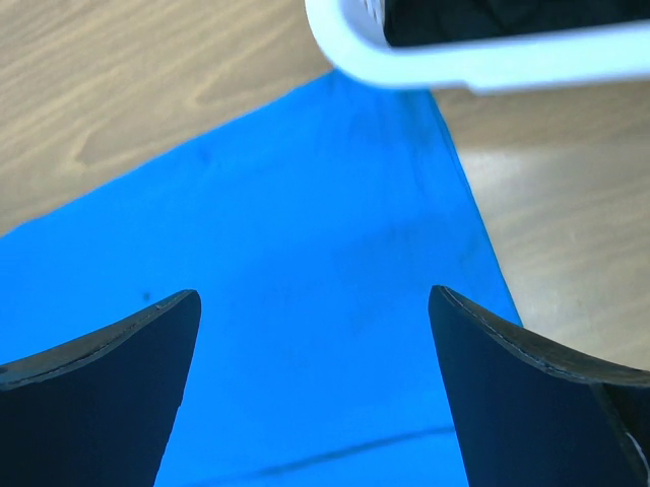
The surface at [137, 169] lies at roughly 293 millimeters from the camera.
The surface at [626, 18] lies at roughly 209 millimeters from the camera.
The surface at [112, 91] lies at roughly 292 millimeters from the camera.
The surface at [460, 383] lies at roughly 116 millimeters from the camera.
